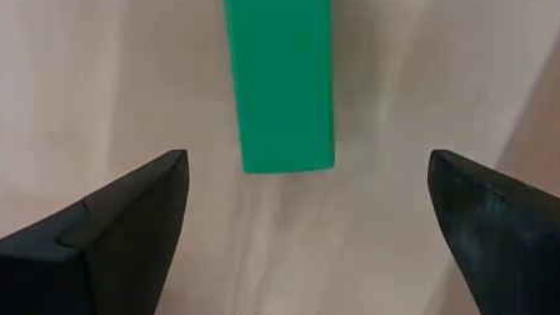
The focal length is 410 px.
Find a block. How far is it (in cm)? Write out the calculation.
Pixel: (276, 21)
Endpoints: (226, 23), (331, 20)
Size in pixels = √((331 - 226)² + (23 - 20)²) = 105 px
Actual size ≈ 2.6 cm
Distance = focal length · actual size / size in pixels = 410 · 2.6 / 105 = 10.2 cm
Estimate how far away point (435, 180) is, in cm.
10.4
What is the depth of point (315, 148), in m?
0.11
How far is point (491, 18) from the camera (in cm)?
12.6
